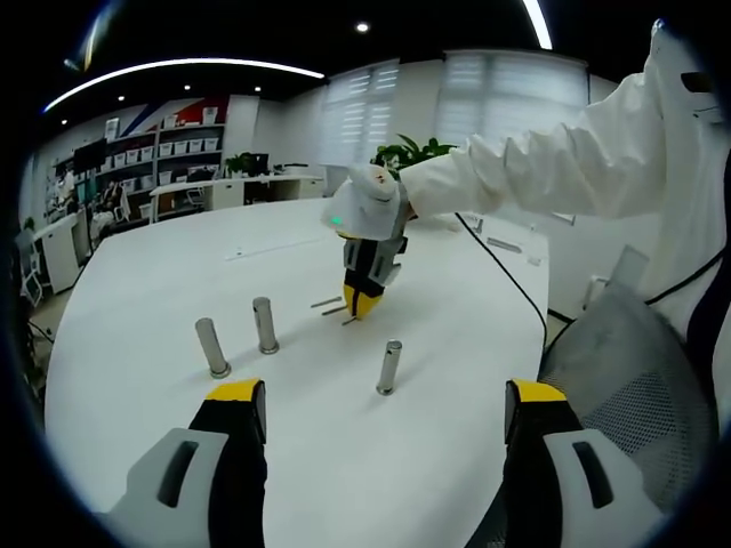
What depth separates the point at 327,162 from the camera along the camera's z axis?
3.826 m

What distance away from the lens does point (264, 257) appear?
480 mm

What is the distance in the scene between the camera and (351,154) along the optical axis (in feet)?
11.224

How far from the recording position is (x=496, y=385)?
0.246 meters

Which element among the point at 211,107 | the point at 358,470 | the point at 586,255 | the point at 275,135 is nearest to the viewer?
the point at 358,470

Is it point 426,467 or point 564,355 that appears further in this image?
point 564,355

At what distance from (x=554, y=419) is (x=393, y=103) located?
361.0cm

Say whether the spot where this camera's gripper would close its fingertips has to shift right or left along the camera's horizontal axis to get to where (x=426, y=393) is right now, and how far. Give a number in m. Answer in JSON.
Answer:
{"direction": "right", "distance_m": 0.046}

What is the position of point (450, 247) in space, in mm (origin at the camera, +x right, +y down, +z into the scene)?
(223, -101, 740)

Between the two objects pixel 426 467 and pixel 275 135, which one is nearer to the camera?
pixel 426 467

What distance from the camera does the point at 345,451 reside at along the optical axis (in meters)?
0.162

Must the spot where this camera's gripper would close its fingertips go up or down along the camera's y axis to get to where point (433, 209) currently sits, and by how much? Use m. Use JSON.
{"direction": "up", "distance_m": 0.138}

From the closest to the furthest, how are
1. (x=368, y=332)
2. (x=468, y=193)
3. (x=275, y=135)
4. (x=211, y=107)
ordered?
(x=468, y=193)
(x=368, y=332)
(x=211, y=107)
(x=275, y=135)

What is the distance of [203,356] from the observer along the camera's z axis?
214 millimetres

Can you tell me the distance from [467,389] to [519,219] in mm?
2373

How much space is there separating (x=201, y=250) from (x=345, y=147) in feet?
11.900

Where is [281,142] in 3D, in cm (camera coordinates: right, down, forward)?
(-235.1, -326.2, 474.6)

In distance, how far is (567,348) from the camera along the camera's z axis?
260 millimetres

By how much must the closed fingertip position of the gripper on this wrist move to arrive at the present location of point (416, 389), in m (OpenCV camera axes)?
(0.035, 0.059, 0.120)

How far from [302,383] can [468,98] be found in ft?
9.882

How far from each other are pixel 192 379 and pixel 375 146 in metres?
3.521

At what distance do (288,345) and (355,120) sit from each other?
393.0 cm

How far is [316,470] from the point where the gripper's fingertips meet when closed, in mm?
109

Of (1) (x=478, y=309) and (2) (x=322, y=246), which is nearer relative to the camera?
(1) (x=478, y=309)

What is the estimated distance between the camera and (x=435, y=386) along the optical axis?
242 mm

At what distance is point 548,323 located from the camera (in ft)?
6.020

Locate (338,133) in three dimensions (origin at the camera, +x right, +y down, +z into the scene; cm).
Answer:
(-70.0, -246.2, 350.2)
